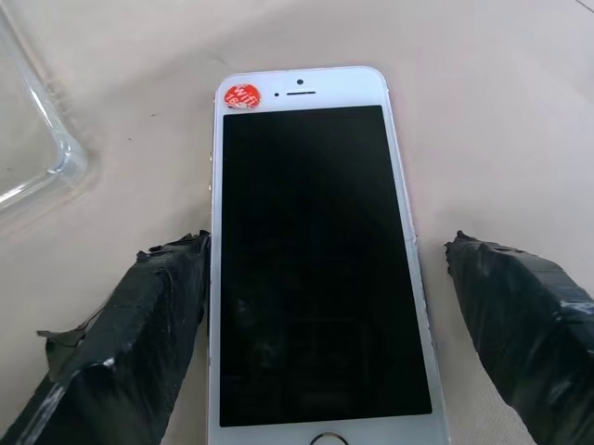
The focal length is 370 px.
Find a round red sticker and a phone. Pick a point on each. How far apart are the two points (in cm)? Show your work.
Round red sticker: at (243, 95), depth ≈ 12.5 cm
Phone: at (316, 260), depth ≈ 9.7 cm
Gap in the image plane ≈ 5.8 cm
Depth gap = 12.5 - 9.7 = 2.8 cm
Straight-line distance = sqrt(gap in the image plane^2 + depth gap^2) = sqrt(5.8^2 + 2.8^2) = 6.4 cm
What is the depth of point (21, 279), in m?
0.105
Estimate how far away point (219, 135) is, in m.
0.119
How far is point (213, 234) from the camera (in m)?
0.099
